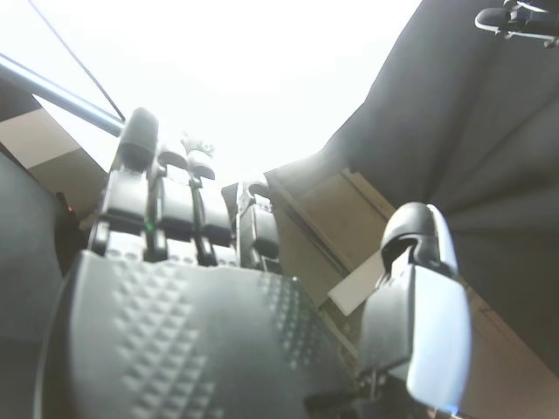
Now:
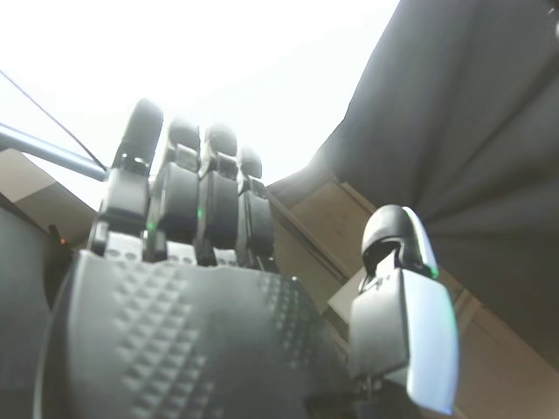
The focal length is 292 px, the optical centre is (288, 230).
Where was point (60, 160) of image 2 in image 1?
[90, 116]
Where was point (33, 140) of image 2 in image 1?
[64, 93]
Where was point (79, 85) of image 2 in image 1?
[117, 36]
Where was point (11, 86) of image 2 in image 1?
[47, 29]
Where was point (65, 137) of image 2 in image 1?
[96, 93]
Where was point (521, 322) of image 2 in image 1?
[524, 324]
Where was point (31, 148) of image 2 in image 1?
[61, 101]
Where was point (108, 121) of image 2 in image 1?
[141, 80]
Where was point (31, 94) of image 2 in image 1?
[66, 40]
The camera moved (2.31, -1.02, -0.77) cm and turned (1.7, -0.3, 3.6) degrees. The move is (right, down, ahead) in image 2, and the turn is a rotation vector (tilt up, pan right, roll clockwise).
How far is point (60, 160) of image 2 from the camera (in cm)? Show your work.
Same point in image 1: (90, 116)
Lens distortion: too large to triangulate
Depth by eye: about 17.7 cm
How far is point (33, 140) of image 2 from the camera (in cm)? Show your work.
Same point in image 1: (64, 93)
Lens distortion: too large to triangulate
Depth by eye: about 16.6 cm
